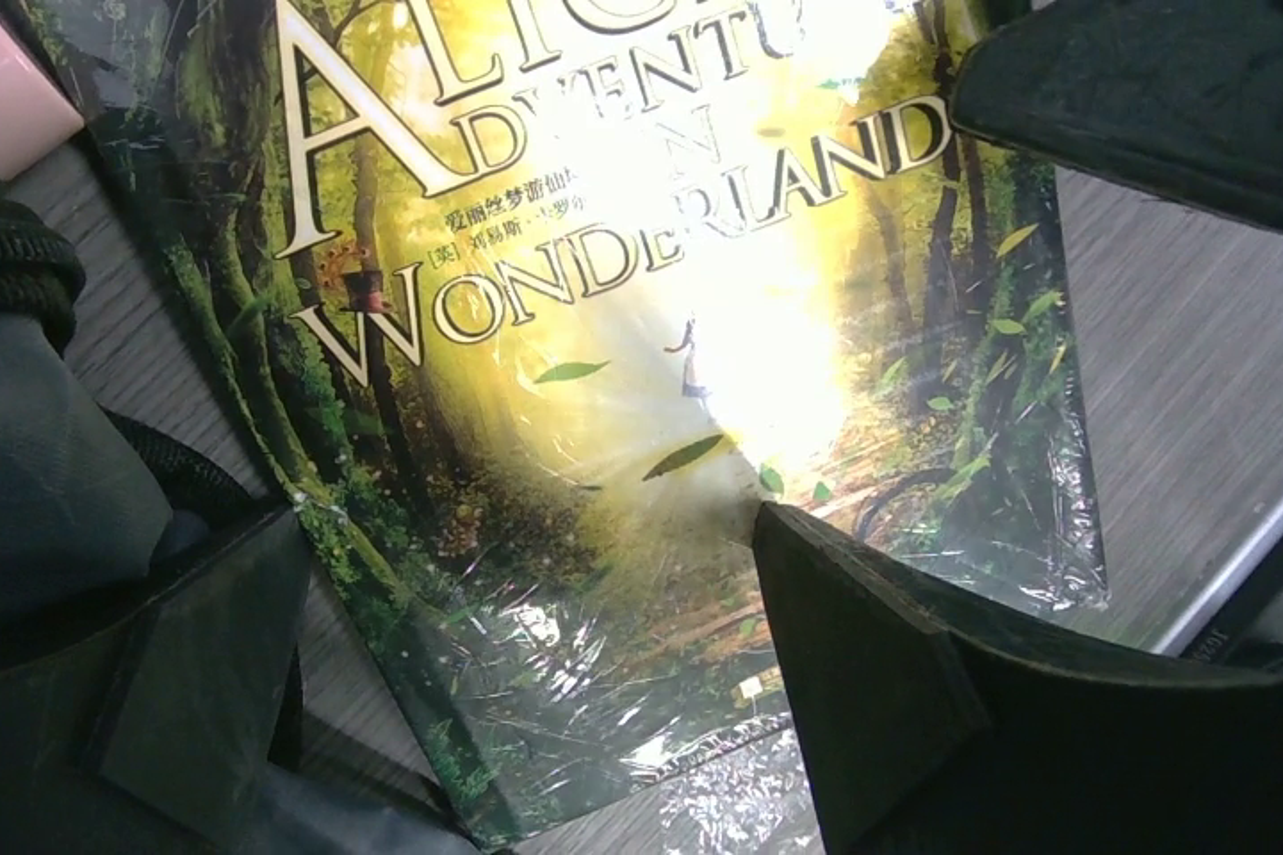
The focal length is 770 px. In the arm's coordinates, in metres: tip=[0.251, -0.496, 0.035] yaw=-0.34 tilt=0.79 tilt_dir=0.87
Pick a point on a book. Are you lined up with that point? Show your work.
Book: at (613, 275)
Where the gripper would land if lowered vertically: (526, 523)
Offset right in the image ~ 0.011 m
Offset up in the image ~ 0.047 m
Image right, in the arm's axes = (cos(yaw), sin(yaw)) = (cos(-0.34), sin(-0.34)) = (0.943, -0.333)
Image up, in the arm's axes = (-sin(yaw), cos(yaw)) = (0.333, 0.943)
Move = offset right * image right + offset up * image up = 0.011 * (0.943, -0.333) + 0.047 * (0.333, 0.943) = (0.026, 0.041) m
Goal = tip + move = (0.251, -0.496) + (0.026, 0.041) = (0.277, -0.455) m
Length of the move = sqrt(0.026**2 + 0.041**2) = 0.049 m
Lined up (within 0.02 m)? 0.049 >= 0.02, so no
